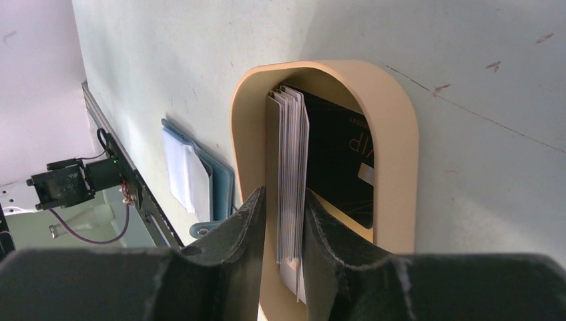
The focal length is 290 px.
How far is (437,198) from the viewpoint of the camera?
0.452 ft

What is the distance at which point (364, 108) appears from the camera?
0.10m

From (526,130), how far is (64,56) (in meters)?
0.89

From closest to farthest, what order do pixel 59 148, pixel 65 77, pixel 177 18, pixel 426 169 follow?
pixel 426 169
pixel 177 18
pixel 65 77
pixel 59 148

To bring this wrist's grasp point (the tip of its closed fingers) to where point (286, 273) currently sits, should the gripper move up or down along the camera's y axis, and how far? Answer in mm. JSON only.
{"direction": "down", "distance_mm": 67}

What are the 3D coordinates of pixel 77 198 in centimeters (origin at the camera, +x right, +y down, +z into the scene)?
(-40.1, 7.4, 54.8)

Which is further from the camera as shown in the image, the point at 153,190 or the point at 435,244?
the point at 153,190

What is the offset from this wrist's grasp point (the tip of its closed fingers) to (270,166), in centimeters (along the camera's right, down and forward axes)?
(-0.8, -1.3, 3.6)

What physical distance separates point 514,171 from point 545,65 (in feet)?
0.13

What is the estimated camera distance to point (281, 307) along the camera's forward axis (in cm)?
21.5

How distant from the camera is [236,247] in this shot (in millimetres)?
77

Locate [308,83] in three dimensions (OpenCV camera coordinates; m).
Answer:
(0.013, -0.043, 0.162)

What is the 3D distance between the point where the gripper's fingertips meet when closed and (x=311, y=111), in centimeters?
4.7

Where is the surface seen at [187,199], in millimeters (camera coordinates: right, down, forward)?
(-121, 48, 355)

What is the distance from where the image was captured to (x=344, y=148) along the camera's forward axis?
0.15m

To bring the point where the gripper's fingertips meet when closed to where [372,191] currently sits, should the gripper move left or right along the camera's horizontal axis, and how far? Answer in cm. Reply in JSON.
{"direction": "right", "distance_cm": 4.4}

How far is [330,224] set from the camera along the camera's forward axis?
97 mm

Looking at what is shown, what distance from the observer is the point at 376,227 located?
11.5 centimetres

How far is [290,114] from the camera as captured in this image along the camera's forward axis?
4.92 inches

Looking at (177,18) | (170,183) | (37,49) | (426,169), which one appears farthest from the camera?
(37,49)

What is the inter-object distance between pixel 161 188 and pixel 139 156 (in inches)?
3.83

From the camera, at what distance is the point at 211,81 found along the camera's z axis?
26.4cm

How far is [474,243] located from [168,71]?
12.94 inches

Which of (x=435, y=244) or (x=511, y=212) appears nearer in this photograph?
(x=511, y=212)

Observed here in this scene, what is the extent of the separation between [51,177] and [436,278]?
26.03 inches

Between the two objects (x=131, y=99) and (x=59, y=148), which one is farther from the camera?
(x=59, y=148)

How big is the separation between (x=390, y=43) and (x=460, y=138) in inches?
2.11
